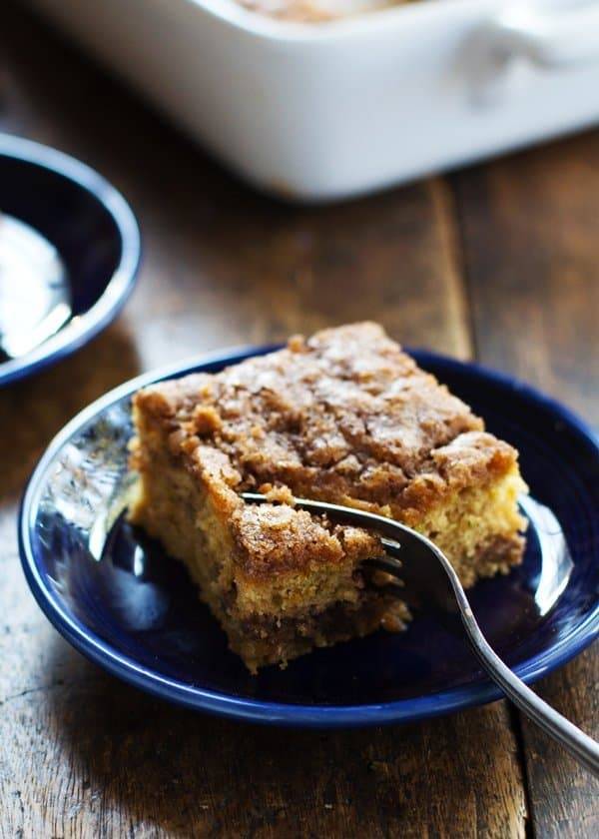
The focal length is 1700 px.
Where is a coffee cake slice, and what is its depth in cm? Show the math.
Pixel: (316, 454)
Opposite edges: (137, 496), (517, 472)
Size in pixels = √((517 - 137)² + (496 - 472)²) = 381 px
True size ≈ 9.0 cm
Depth = focal length · true size / size in pixels = 1700 · 9.0 / 381 = 40.2 cm
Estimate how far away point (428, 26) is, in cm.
50.3
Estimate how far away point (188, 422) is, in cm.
41.0
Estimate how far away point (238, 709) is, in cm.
35.9
